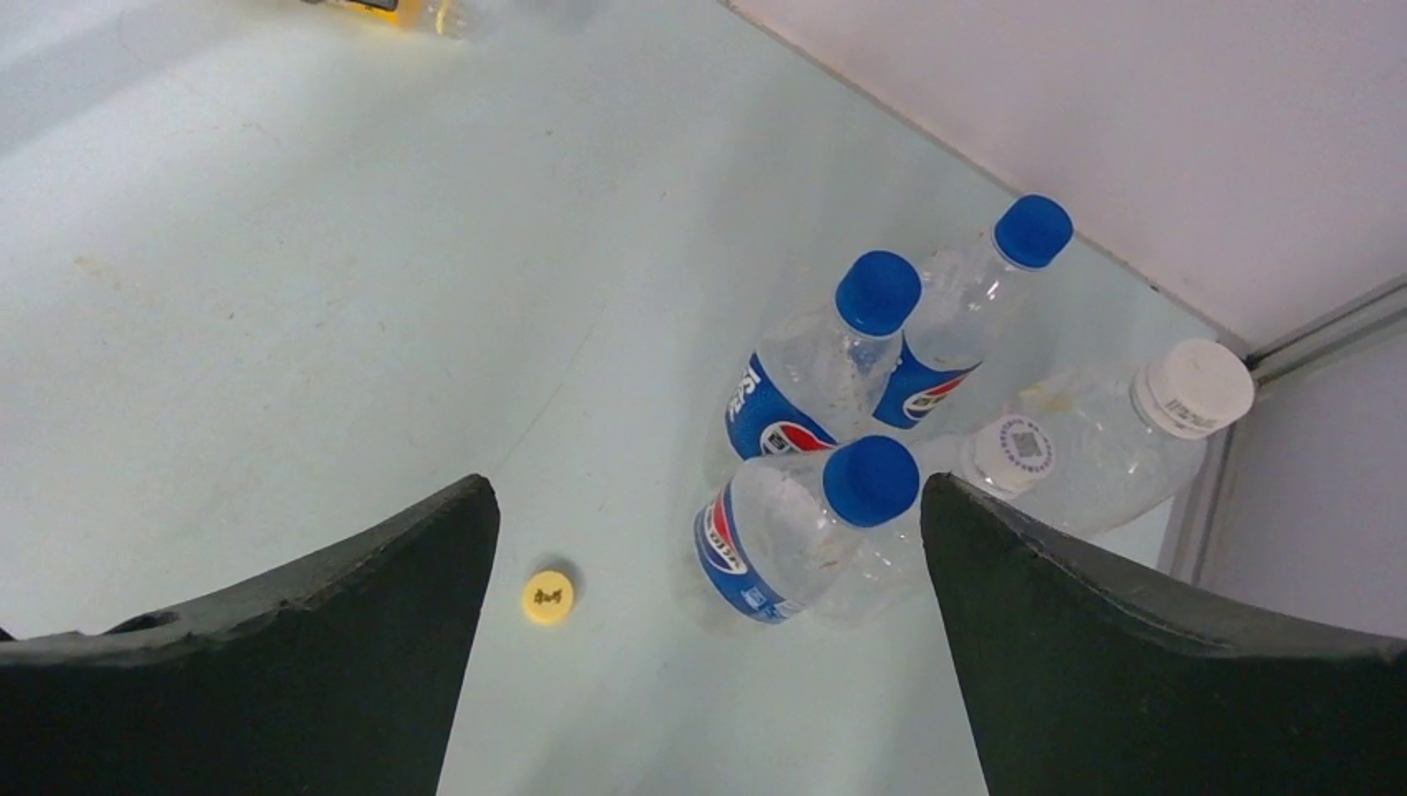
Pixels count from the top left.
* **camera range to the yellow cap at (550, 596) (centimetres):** 41.2
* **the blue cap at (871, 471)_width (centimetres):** 2.9
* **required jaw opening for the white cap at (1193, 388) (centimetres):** 4.4
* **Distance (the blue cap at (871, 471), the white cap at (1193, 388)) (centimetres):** 16.6
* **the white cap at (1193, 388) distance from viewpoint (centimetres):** 29.4
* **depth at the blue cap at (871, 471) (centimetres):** 22.7
